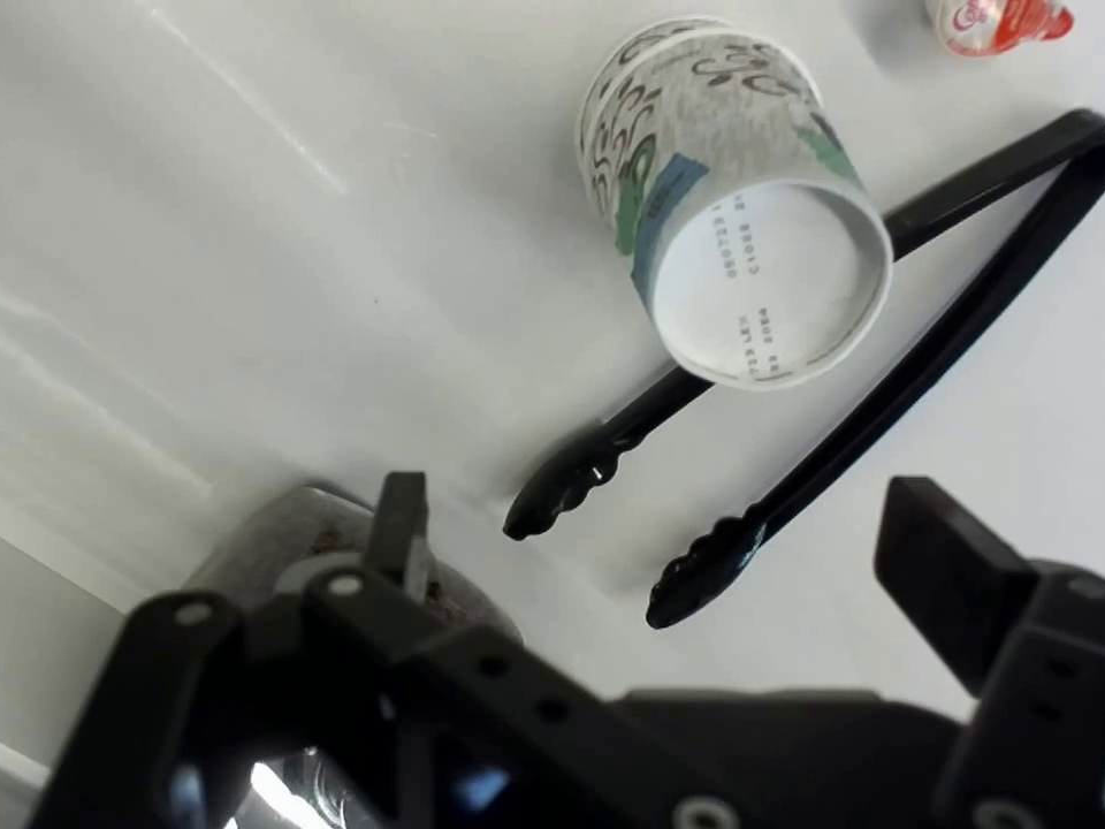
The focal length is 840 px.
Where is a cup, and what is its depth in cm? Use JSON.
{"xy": [728, 194], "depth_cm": 21.6}
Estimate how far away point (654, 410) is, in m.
0.386
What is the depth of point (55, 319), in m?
0.396
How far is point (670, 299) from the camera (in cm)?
23.5
